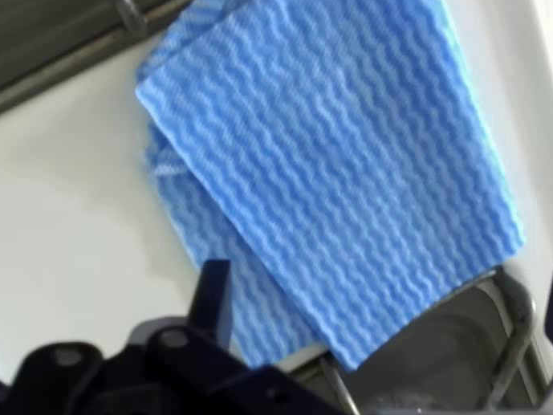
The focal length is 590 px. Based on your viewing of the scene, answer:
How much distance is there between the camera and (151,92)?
0.223 metres

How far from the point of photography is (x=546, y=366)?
326 millimetres

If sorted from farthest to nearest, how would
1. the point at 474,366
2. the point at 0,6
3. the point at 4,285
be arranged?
the point at 474,366
the point at 4,285
the point at 0,6

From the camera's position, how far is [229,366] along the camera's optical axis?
4.14 inches

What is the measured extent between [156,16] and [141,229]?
0.087 metres

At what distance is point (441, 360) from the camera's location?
1.071 feet

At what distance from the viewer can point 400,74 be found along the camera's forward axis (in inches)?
9.71

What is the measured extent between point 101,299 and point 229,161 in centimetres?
8.3

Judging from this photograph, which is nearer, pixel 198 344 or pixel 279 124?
pixel 198 344

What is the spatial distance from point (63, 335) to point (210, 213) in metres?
0.085

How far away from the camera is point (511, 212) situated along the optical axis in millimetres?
277

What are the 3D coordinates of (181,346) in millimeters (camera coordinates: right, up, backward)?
(-18, -27, -112)

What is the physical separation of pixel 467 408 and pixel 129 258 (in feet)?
0.719

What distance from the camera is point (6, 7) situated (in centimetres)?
21.8

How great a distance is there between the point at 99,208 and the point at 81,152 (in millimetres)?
24

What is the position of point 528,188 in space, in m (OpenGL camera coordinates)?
(0.122, 0.009, -0.286)

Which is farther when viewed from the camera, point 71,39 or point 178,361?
point 71,39

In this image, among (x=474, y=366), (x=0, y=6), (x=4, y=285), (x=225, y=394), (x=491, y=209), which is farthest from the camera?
(x=474, y=366)

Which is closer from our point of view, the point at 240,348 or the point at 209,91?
the point at 209,91

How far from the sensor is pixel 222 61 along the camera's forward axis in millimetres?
227

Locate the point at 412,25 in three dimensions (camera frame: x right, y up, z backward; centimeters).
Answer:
(5.4, 7.3, -23.7)

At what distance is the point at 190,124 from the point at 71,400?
0.498 ft

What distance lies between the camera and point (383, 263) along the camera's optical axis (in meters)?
0.276
